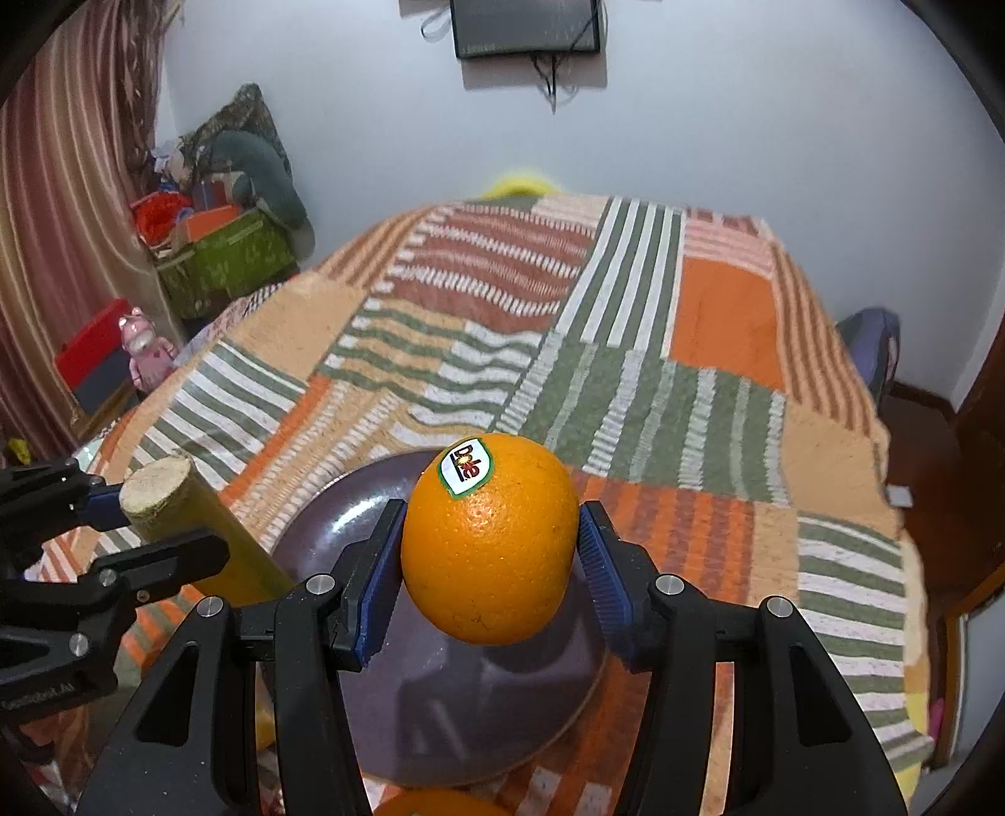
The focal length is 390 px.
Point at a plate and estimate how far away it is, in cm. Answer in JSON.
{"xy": [441, 712], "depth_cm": 14.4}
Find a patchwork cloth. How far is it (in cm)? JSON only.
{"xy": [657, 344], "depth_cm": 30.9}
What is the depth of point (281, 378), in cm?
33.4
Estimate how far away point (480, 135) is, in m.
0.948
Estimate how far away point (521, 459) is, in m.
0.102
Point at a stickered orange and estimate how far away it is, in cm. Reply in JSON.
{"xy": [494, 511], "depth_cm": 9.1}
